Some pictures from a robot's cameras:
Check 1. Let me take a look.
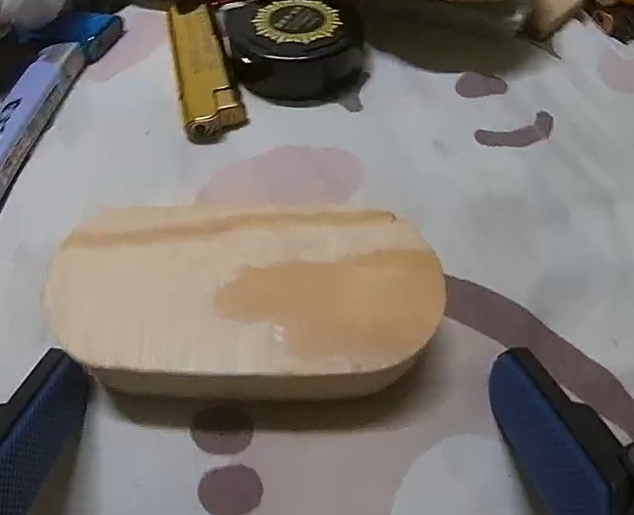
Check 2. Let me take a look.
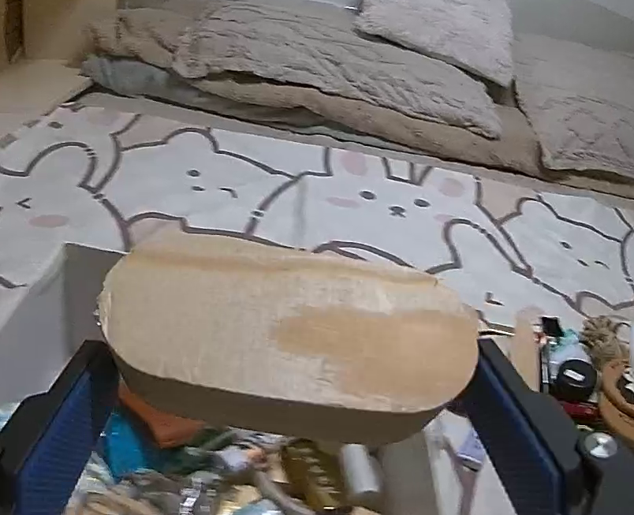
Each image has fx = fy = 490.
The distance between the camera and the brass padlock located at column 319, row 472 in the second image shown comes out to twelve inches.
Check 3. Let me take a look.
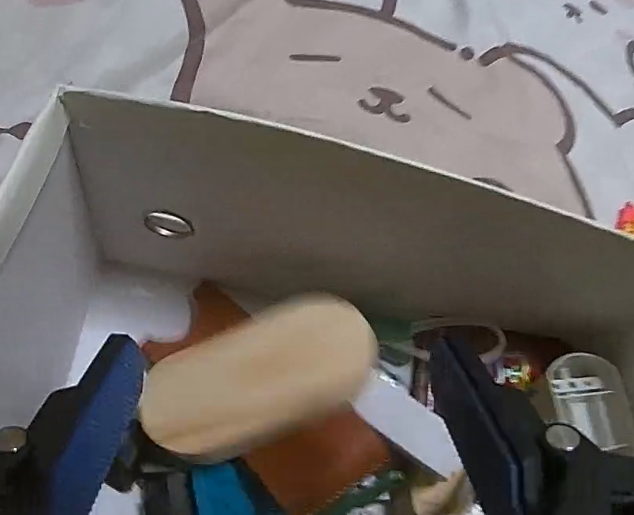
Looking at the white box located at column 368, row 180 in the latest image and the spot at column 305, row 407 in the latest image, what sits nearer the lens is the white box located at column 368, row 180 in the latest image.
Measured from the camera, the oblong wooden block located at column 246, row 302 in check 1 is four inches away.
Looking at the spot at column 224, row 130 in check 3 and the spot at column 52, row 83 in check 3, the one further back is the spot at column 52, row 83 in check 3.
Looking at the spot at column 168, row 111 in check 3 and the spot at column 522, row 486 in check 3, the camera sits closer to the spot at column 522, row 486 in check 3.
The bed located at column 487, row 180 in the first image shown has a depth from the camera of five inches.
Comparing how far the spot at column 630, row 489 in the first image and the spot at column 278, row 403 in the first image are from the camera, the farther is the spot at column 278, row 403 in the first image.
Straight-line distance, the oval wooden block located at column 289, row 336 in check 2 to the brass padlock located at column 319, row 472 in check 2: nine inches.
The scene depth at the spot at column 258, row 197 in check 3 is six inches.
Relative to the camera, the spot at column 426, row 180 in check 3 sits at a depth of five inches.
